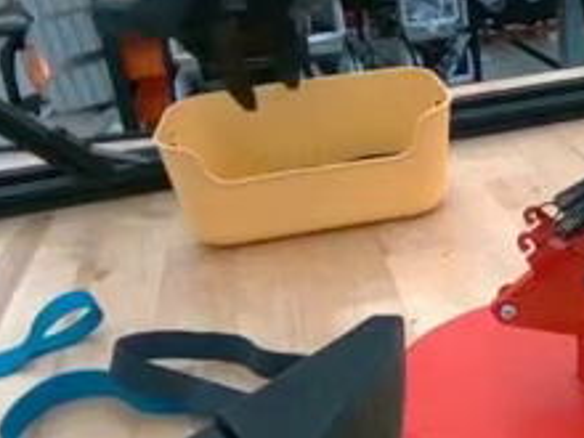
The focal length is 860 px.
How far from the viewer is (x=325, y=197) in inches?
23.27

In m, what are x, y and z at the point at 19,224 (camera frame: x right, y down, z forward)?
(-0.205, 0.003, 0.735)

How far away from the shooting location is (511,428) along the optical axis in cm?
32.9

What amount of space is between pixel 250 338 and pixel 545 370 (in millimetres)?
184

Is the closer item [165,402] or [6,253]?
[165,402]

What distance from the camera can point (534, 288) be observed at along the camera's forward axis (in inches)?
12.58

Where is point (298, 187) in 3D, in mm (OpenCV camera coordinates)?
(7, -21, 586)

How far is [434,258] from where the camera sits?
0.540m

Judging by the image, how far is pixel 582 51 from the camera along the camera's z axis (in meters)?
2.567

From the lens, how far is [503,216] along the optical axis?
0.582 m

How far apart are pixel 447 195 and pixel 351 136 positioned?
4.19 inches

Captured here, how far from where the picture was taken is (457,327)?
0.409 meters

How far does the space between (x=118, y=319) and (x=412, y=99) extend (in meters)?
0.280

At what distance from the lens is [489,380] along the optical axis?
0.360m

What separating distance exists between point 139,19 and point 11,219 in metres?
0.294

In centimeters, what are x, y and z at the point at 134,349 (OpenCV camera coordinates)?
(-7.6, 6.6, 46.7)

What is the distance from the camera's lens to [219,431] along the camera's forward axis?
0.077 metres

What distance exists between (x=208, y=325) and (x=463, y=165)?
0.887 feet

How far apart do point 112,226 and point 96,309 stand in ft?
0.546
